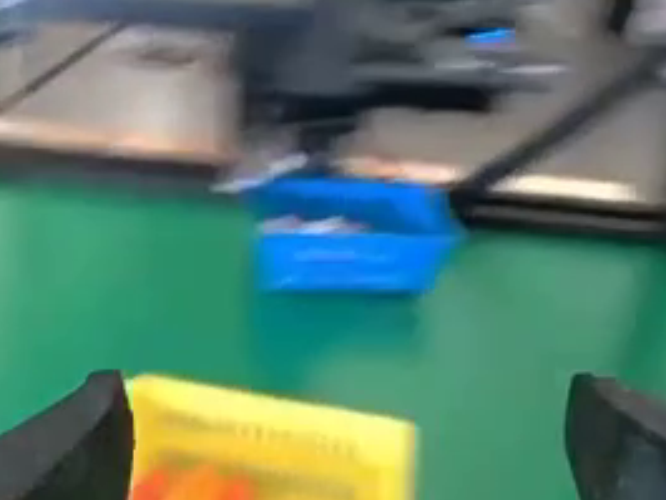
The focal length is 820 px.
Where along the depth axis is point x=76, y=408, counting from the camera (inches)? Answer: 3.6in.
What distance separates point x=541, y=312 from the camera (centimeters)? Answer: 66.9cm.
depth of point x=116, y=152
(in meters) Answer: 0.892m.
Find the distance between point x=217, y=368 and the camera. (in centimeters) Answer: 54.6cm.
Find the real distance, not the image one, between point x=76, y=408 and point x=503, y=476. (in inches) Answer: 16.7in.
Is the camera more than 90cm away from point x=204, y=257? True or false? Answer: False.
